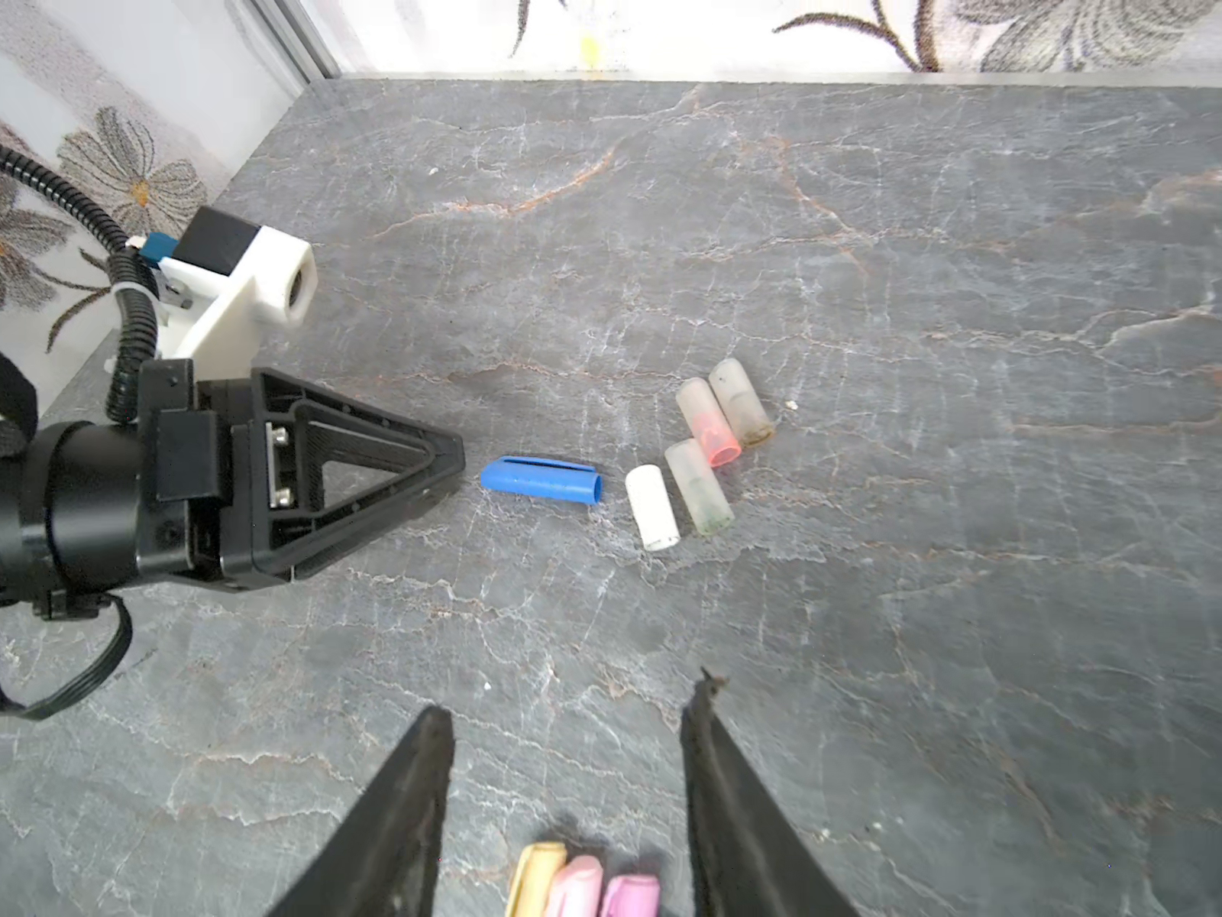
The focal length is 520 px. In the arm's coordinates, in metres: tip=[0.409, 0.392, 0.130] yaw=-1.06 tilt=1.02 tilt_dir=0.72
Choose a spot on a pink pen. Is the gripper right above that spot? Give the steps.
Pink pen: at (629, 886)
Spot straight below the gripper: (657, 753)
Gap right in the image ≈ -0.010 m
Gap up in the image ≈ -0.036 m
Image right, in the arm's axes = (cos(yaw), sin(yaw)) = (cos(-1.06), sin(-1.06)) = (0.489, -0.872)
Image up, in the arm's axes = (-sin(yaw), cos(yaw)) = (0.872, 0.489)
Move = gap right * image right + gap up * image up = -0.010 * (0.489, -0.872) + (-0.036) * (0.872, 0.489) = (-0.036, -0.009) m
Target = tip + move = (0.409, 0.392) + (-0.036, -0.009) = (0.373, 0.383) m
Distance to move = sqrt((-0.036)^2 + (-0.009)^2) = 0.037 m
Lined up (within 0.02 m)? 0.037 >= 0.02, so no
